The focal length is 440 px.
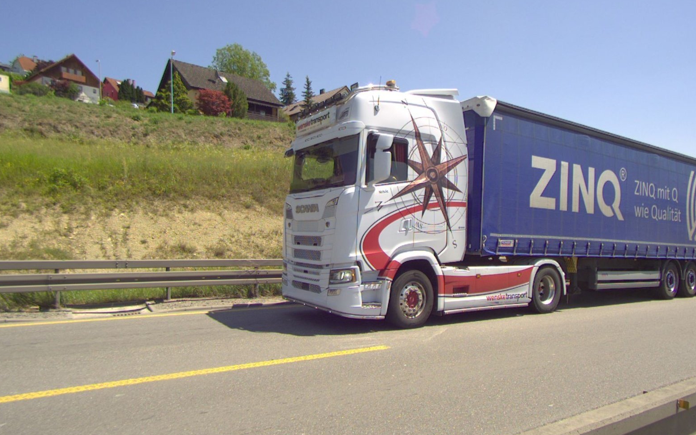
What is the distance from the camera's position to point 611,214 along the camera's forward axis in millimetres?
11082

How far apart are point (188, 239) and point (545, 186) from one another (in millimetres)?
10148

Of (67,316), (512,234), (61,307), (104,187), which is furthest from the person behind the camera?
(104,187)

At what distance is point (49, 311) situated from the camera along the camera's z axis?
738cm

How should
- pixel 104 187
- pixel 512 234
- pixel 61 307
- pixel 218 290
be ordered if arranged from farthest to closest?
1. pixel 104 187
2. pixel 218 290
3. pixel 512 234
4. pixel 61 307

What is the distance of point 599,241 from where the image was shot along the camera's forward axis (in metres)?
10.7

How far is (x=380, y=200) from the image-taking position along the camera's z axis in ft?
23.6

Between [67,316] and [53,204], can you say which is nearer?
[67,316]

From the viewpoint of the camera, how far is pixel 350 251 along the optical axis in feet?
25.0

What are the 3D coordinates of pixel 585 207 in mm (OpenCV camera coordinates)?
(5387, -212, 10433)

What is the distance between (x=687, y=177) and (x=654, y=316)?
6.82 metres

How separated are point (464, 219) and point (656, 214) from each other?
7.47 metres

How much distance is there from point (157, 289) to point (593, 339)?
8112mm

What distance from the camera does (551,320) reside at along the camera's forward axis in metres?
8.32

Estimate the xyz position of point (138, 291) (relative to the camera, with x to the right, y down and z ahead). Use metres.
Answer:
(-4.43, 1.50, 9.01)

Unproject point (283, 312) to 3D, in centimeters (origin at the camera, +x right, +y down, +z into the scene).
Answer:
(-124, 173, 825)

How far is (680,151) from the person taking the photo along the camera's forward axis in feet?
42.8

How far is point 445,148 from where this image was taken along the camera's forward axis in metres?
7.96

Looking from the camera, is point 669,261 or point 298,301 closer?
point 298,301

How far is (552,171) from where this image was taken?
9643 mm

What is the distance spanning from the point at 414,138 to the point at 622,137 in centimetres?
700

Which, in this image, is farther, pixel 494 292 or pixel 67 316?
pixel 494 292

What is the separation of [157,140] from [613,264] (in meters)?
27.5
